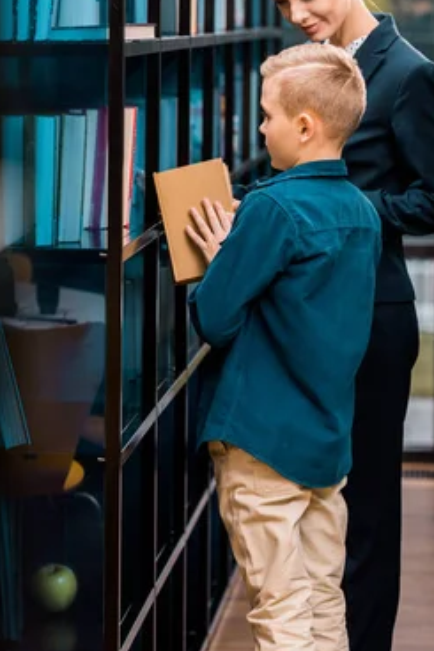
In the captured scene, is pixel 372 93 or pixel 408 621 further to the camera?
pixel 408 621

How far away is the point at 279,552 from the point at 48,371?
60cm

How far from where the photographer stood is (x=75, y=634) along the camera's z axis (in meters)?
4.39

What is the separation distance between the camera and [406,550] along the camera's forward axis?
7904 millimetres

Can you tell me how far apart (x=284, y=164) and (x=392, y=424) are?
754mm

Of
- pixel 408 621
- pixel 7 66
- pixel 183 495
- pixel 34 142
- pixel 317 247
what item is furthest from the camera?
pixel 408 621

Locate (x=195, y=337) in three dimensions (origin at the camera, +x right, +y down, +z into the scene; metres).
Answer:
(-0.05, 0.03, 6.08)

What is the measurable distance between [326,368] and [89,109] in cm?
59

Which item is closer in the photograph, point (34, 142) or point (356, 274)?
point (34, 142)

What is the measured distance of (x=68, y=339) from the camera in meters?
4.19

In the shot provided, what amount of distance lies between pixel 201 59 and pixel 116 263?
6.38 ft

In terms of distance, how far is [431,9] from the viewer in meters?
9.35

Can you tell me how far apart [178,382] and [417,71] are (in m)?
0.96

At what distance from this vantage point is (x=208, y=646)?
21.4 ft

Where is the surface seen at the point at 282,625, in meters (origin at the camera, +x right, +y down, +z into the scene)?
(0.11, 0.49, 4.58)

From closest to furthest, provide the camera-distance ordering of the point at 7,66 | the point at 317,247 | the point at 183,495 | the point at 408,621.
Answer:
the point at 7,66
the point at 317,247
the point at 183,495
the point at 408,621

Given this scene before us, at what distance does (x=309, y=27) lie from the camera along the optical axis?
4.72 metres

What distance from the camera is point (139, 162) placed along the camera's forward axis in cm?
472

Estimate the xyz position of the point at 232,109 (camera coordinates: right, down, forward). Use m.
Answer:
(0.04, -0.52, 6.76)

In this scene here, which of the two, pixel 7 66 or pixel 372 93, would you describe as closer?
pixel 7 66

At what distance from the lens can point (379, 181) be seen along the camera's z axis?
4913 mm

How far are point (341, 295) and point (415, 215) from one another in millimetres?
470

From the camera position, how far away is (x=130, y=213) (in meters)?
4.54
